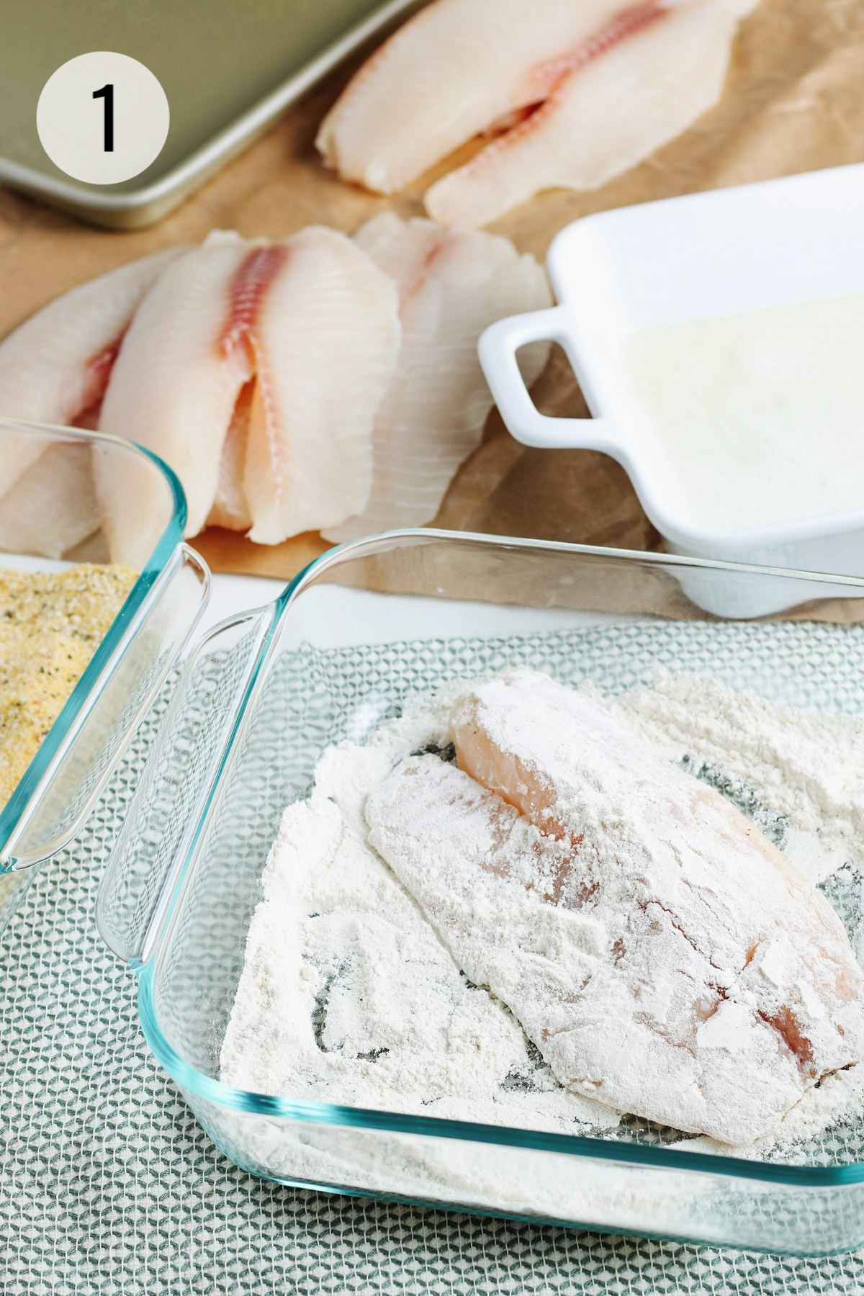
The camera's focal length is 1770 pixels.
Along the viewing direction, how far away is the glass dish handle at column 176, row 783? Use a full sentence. The distance from the camera to the glass dish handle at column 176, row 783 is 538 mm.
